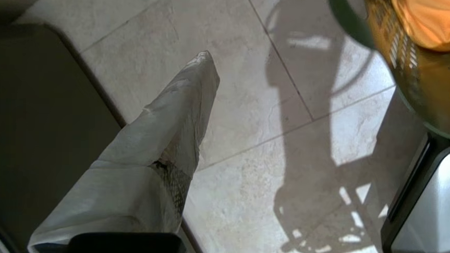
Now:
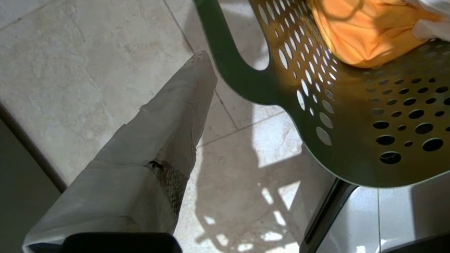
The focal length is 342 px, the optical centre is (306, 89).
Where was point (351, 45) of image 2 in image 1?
[429, 28]
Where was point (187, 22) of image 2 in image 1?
[268, 16]
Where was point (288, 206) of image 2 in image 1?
[362, 200]
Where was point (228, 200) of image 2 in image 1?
[302, 190]
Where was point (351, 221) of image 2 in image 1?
[438, 193]
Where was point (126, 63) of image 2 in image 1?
[213, 58]
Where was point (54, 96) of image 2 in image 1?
[151, 89]
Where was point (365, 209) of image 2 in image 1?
out of view
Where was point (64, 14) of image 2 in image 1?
[162, 15]
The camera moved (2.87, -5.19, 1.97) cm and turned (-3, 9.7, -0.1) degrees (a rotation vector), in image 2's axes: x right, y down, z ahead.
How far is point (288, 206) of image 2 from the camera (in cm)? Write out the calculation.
Same point in image 1: (362, 200)
Lens distortion: small
With the camera's turn undone = (362, 200) rotated by (3, -9.7, 0.1) degrees = (303, 179)
Disparity in y = 179 - 206 = -27 px
Pixels from centre = 179 - 89 = 90 px
Depth = (focal length × move down - pixels from centre × move ahead) / disparity = (342 × (-5.19) - 90 × 1.97) / (-27) = (-1774.98 - 177.3) / (-27) = -1952.28 / (-27) = 72.3 cm
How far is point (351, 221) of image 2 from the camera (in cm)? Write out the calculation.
Same point in image 1: (438, 193)
Lens distortion: small
With the camera's turn undone = (438, 193) rotated by (3, -9.7, 0.1) degrees = (373, 169)
Disparity in y = 169 - 221 = -52 px
Pixels from centre = 169 - 89 = 80 px
Depth = (focal length × move down - pixels from centre × move ahead) / disparity = (342 × (-5.19) - 80 × 1.97) / (-52) = (-1774.98 - 157.6) / (-52) = -1932.58 / (-52) = 37.2 cm
